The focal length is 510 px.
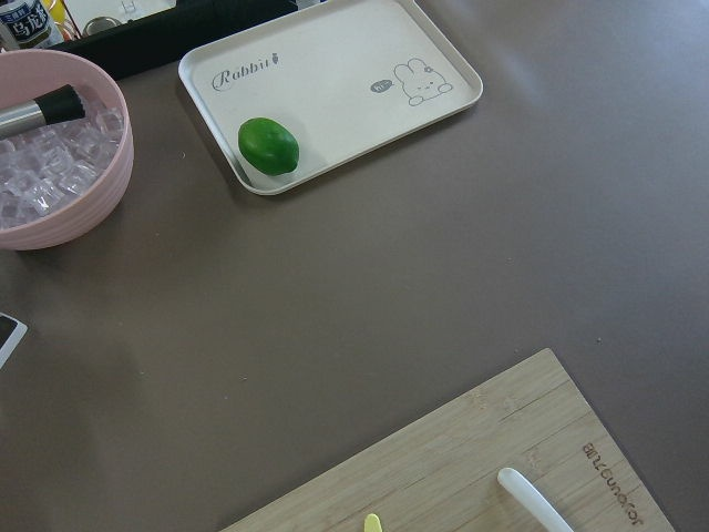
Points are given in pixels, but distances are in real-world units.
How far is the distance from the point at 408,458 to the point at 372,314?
0.134m

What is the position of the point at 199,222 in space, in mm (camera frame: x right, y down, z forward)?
(-157, -47, 524)

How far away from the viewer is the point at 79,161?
45.7cm

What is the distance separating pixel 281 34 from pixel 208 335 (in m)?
0.382

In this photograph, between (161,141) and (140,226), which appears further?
(161,141)

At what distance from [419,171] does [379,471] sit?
0.310 m

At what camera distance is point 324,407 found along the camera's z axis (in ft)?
1.489

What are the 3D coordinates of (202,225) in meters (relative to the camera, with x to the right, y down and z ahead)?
(-0.155, -0.043, 0.522)

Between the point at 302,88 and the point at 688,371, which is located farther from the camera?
the point at 302,88

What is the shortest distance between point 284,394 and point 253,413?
0.031 metres

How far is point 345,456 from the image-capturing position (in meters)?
0.438

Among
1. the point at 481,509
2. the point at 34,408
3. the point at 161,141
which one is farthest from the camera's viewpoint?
the point at 161,141

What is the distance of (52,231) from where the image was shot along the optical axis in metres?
0.429

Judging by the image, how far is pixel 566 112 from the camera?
0.604 meters

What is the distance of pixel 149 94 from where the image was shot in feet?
1.927

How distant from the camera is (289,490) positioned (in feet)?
1.394

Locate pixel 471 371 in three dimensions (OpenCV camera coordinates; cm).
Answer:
(10.7, 9.5, 47.2)

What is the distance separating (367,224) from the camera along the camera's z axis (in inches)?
20.91

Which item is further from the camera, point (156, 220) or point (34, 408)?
point (156, 220)

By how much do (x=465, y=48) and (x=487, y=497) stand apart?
1.678 ft

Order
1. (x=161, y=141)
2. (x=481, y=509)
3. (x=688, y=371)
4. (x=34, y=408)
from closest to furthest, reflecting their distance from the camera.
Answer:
1. (x=481, y=509)
2. (x=34, y=408)
3. (x=688, y=371)
4. (x=161, y=141)

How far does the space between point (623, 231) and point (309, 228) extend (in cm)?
32.9

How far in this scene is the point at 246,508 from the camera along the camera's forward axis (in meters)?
0.418
